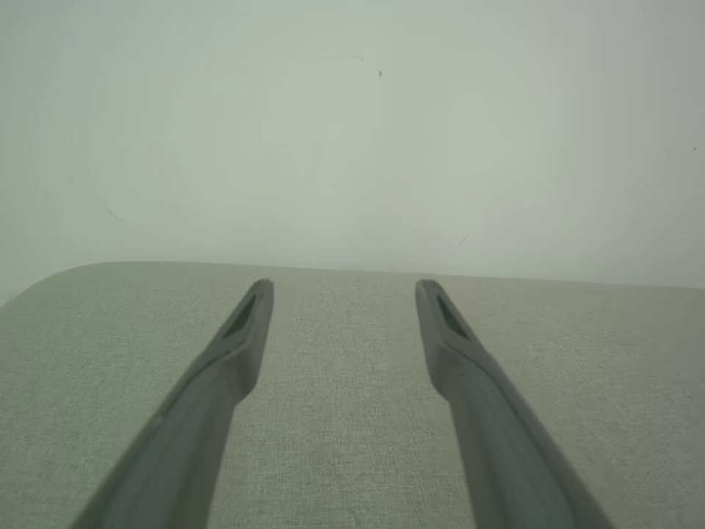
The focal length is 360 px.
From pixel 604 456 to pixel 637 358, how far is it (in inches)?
5.95

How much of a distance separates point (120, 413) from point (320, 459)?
145mm

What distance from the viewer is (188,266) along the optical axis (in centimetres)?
44.3

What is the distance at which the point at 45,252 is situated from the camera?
1.803 feet

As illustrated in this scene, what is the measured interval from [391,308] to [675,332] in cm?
32.8

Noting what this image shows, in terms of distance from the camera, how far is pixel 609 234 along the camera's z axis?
64.5 centimetres

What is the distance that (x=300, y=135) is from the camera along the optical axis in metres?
0.520

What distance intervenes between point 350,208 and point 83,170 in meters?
0.403

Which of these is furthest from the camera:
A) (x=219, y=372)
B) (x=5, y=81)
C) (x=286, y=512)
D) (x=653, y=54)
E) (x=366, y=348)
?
(x=653, y=54)

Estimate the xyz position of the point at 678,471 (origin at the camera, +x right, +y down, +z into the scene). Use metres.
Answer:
(0.229, 0.145, 0.236)

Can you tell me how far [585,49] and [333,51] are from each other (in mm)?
358

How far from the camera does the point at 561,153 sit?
1.876 feet

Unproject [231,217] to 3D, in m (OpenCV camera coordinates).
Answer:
(-0.192, -0.075, 0.560)

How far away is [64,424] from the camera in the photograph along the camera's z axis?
0.735ft

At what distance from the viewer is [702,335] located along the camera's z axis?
15.76 inches

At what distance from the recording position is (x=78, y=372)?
267 mm

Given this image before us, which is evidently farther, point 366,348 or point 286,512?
point 366,348

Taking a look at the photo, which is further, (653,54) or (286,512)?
(653,54)

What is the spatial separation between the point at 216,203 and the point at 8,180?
1.005 ft

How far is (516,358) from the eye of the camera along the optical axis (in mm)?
323

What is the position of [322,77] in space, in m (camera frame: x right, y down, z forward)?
(-0.041, -0.257, 0.492)

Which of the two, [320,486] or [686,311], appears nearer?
[320,486]

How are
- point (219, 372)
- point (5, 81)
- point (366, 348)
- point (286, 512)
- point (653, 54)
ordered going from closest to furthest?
1. point (219, 372)
2. point (286, 512)
3. point (366, 348)
4. point (5, 81)
5. point (653, 54)
